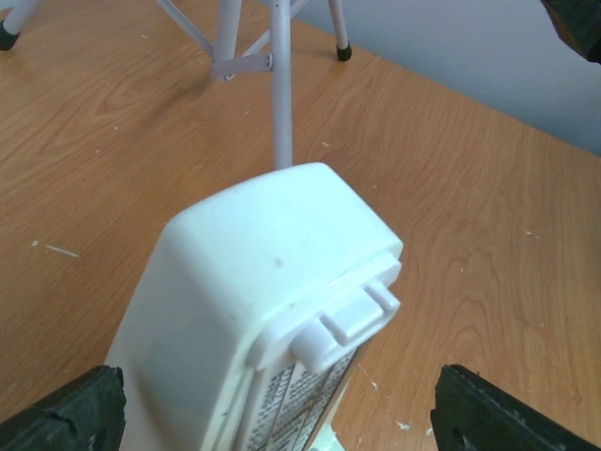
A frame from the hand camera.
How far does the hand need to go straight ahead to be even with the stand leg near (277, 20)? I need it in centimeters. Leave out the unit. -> 20.2
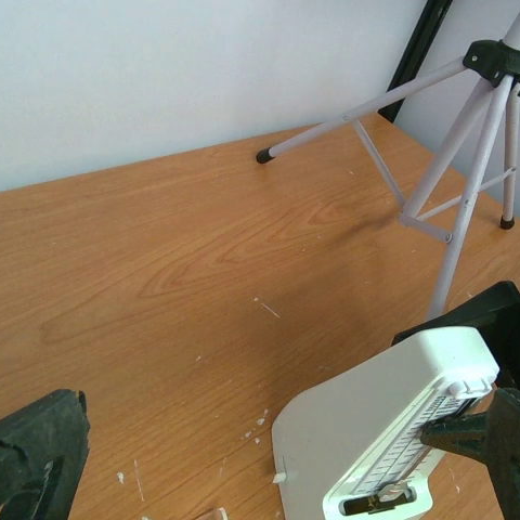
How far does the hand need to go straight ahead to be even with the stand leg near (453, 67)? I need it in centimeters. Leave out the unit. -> 38.5
